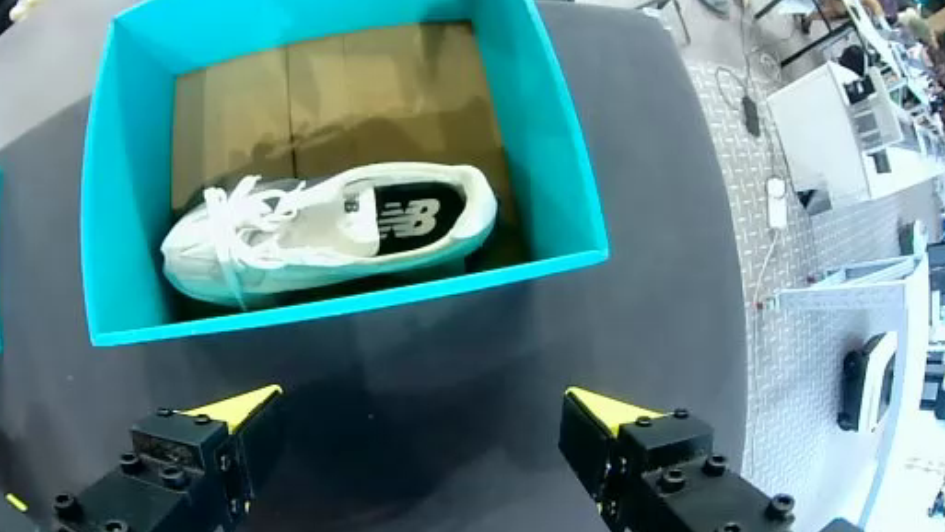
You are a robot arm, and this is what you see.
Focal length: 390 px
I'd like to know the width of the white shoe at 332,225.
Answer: I'd estimate 75 mm.
